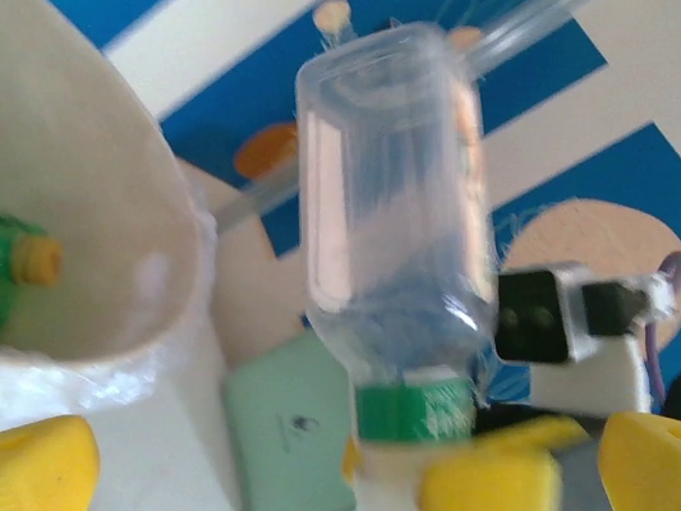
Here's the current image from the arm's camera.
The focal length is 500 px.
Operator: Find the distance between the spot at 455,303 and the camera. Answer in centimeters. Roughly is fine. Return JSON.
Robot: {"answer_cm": 16}
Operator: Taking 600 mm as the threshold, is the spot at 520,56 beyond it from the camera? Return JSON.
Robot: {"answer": true}
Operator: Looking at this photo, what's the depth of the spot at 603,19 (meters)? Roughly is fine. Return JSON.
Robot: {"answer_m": 0.75}
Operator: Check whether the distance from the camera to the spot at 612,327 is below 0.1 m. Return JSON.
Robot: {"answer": false}
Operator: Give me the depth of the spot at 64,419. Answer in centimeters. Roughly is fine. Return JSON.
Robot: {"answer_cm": 9}
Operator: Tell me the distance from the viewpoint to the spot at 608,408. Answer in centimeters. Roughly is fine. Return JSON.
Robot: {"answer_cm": 20}
